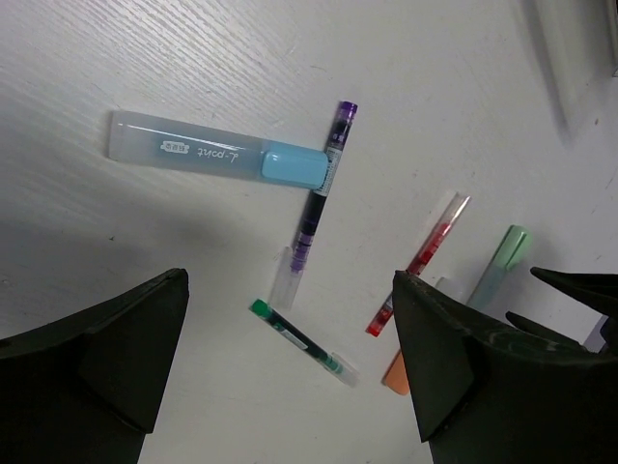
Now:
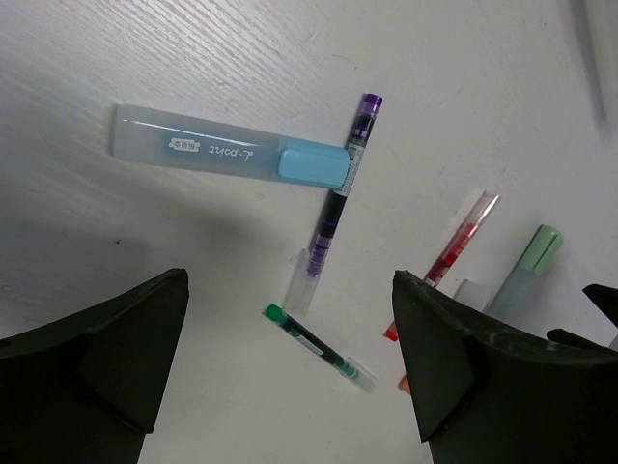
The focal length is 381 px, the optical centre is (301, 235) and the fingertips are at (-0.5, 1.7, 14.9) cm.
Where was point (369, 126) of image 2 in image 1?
[345, 131]
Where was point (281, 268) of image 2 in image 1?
[266, 265]
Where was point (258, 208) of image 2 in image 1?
[243, 207]
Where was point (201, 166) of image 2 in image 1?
[190, 167]
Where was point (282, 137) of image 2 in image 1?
[265, 141]
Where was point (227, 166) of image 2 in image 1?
[214, 167]
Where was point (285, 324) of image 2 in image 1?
[270, 318]
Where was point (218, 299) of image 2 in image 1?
[206, 294]
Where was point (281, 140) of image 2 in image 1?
[264, 143]
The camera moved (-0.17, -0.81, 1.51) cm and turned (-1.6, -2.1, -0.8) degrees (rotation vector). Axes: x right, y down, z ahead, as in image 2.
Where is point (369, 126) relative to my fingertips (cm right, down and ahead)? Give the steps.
Match in image 1: (345, 131)
Lens distortion: small
Corrected for the turn = (345, 131) rotated by (1.6, 2.1, 0.8) degrees = (361, 120)
Shift in x = 361 - 369 = -8 px, too small to triangulate
Estimated depth ~ 21.2 cm
Right of the camera = (x - centre x) * depth / focal length = (369 - 301) * 21.2 / 381 = 3.8 cm
Down from the camera = (y - centre y) * depth / focal length = (126 - 235) * 21.2 / 381 = -6.1 cm
From the fingertips = (right, down, depth) - fingertips = (3.8, -6.1, 21.2) - (-0.5, 1.7, 14.9) = (4.3, -7.8, 6.3) cm
Between the fingers? no
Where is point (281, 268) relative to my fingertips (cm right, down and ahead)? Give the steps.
Match in image 1: (266, 265)
Lens distortion: small
Corrected for the turn = (266, 265) rotated by (1.6, 2.1, 0.8) degrees = (280, 254)
Shift in y = 254 - 268 = -14 px
Pixels from centre = 254 - 235 = 19 px
Depth = (focal length * move down - pixels from centre * move ahead) / shift = (381 * (-0.81) - 19 * 1.51) / (-14) = (-308.61 - 28.69) / (-14) = -337.3 / (-14) = 24.1 cm
Right of the camera = (x - centre x) * depth / focal length = (281 - 301) * 24.1 / 381 = -1.3 cm
Down from the camera = (y - centre y) * depth / focal length = (268 - 235) * 24.1 / 381 = 2.1 cm
From the fingertips = (right, down, depth) - fingertips = (-1.3, 2.1, 24.1) - (-0.5, 1.7, 14.9) = (-0.8, 0.4, 9.2) cm
Between the fingers? no
